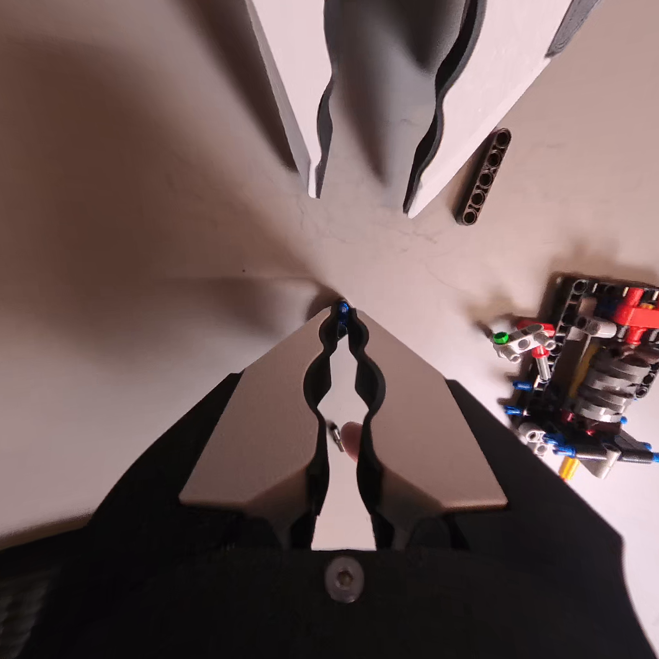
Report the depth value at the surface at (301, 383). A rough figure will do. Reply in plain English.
The distance from the camera to the surface at (301, 383) comes out to 9 centimetres.
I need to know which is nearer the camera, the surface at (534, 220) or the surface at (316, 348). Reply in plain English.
Between the surface at (534, 220) and the surface at (316, 348), the one more in the foreground is the surface at (316, 348).
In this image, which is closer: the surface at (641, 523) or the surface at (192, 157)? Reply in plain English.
Between the surface at (641, 523) and the surface at (192, 157), the one more in the foreground is the surface at (192, 157).
